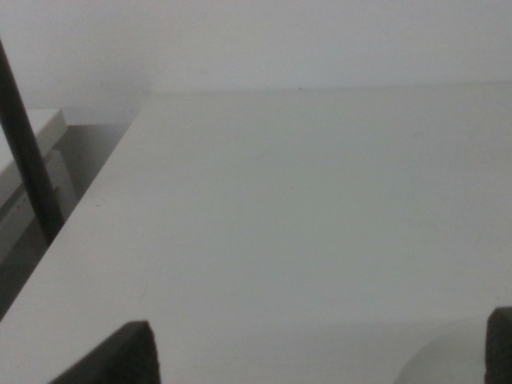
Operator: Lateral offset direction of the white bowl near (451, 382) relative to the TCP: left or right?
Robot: Right.
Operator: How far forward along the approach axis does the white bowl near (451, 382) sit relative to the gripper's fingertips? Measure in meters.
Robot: 0.116 m.
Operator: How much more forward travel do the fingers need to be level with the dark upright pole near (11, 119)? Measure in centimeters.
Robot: 29.4 cm.
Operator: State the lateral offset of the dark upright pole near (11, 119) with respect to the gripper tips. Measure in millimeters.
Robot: 219 mm to the left.
